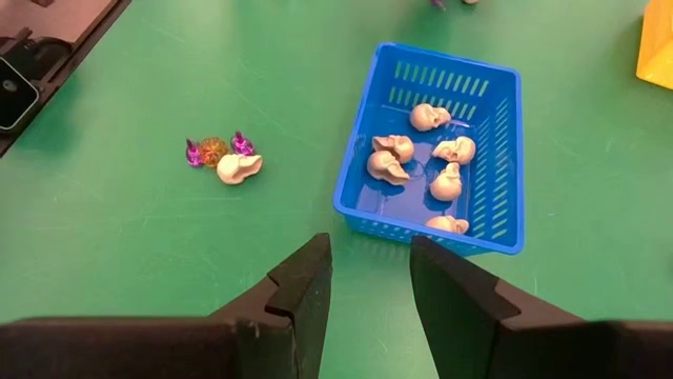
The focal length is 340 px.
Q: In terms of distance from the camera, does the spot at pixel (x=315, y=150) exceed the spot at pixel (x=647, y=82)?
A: no
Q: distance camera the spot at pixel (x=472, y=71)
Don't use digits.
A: two hundred sixty-one millimetres
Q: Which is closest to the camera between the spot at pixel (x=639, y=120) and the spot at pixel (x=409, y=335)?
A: the spot at pixel (x=409, y=335)
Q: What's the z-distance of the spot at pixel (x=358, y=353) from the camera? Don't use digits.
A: two hundred sixteen millimetres
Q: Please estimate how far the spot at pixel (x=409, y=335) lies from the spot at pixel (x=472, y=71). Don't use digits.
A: two hundred millimetres
